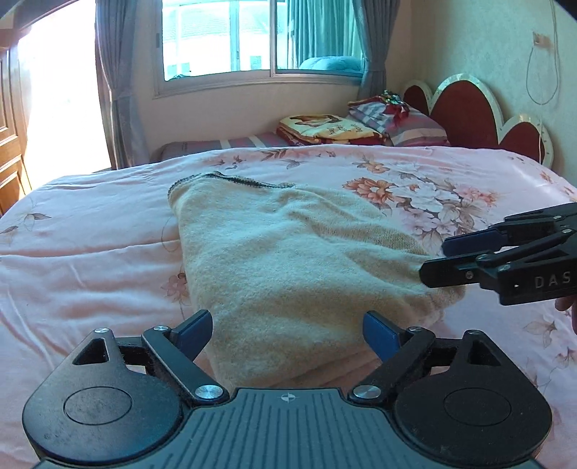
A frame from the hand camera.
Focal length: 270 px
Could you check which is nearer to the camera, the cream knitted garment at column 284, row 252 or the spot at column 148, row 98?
It's the cream knitted garment at column 284, row 252.
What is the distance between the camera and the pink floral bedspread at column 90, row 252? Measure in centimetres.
The depth is 29 centimetres.
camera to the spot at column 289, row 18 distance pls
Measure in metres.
Its depth is about 2.33 metres.
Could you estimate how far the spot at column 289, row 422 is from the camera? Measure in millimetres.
Close to 53 millimetres.
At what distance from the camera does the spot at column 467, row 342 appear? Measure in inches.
I'd say 3 inches.
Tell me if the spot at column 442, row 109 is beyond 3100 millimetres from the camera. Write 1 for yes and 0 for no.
0
